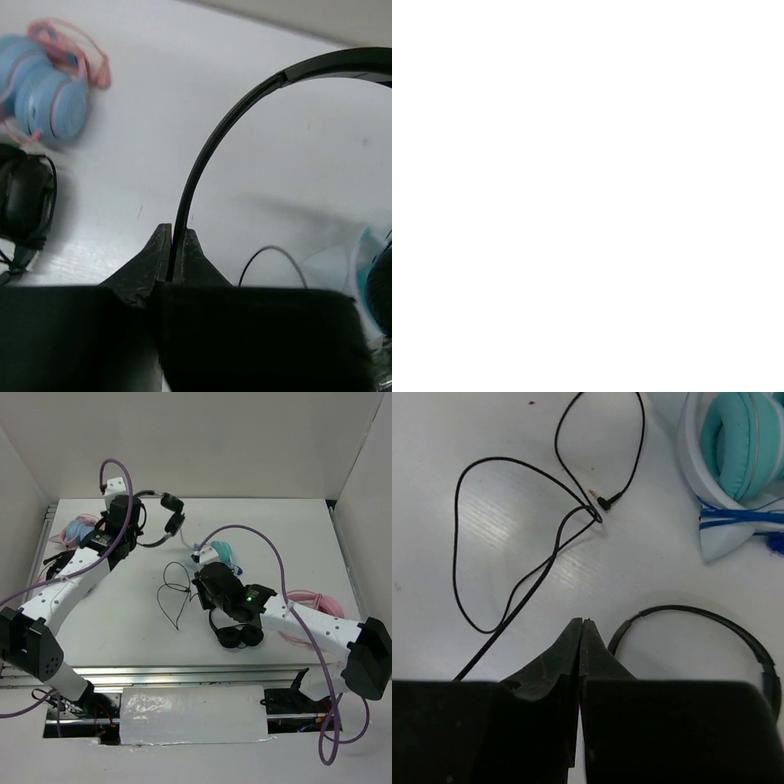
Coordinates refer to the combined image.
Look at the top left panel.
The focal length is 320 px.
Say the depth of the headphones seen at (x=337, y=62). About 118 mm.
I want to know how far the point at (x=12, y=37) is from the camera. About 359 mm.
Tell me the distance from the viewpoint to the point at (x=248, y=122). About 436 mm.
